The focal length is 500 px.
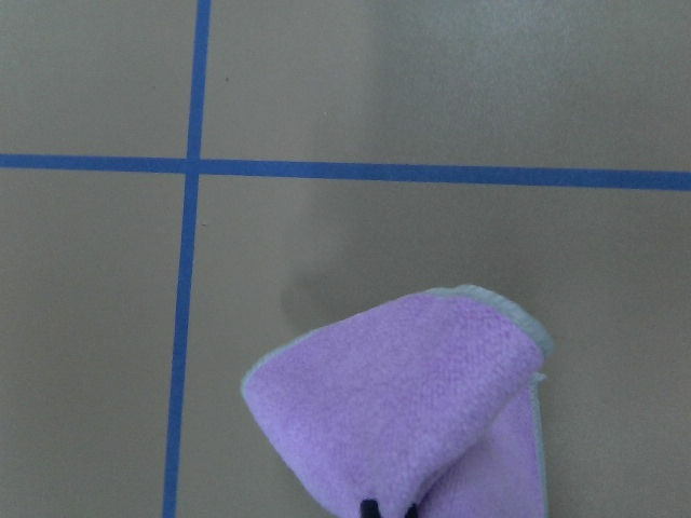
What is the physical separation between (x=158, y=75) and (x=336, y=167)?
0.141 metres

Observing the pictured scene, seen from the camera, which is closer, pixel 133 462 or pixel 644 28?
pixel 644 28

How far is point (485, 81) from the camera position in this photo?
29.0 cm

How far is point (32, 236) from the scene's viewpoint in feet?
1.181

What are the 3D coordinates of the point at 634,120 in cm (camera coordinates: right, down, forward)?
(15.7, -7.5, 27.2)

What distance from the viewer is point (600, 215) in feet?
0.905

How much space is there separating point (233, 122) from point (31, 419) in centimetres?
25.9

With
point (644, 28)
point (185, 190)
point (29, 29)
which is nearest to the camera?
point (644, 28)

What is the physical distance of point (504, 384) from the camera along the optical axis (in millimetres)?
190

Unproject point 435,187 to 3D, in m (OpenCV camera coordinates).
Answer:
(0.053, -0.042, 0.296)

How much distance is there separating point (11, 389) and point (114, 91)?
0.229m

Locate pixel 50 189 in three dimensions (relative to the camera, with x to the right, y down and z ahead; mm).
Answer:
(-212, -49, 356)

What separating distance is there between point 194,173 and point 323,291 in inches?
4.63

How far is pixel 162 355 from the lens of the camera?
337 mm

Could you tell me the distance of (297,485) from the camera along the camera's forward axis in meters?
0.316

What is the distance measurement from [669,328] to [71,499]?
0.401 m

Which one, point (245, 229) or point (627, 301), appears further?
point (245, 229)

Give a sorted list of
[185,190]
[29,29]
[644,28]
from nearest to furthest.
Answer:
[644,28]
[185,190]
[29,29]

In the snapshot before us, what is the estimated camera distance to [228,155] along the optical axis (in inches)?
12.85

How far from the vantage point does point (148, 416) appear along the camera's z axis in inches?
13.36

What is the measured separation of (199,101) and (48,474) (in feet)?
0.935

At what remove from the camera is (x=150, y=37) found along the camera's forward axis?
13.33 inches

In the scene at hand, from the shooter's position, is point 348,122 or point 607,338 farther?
point 348,122
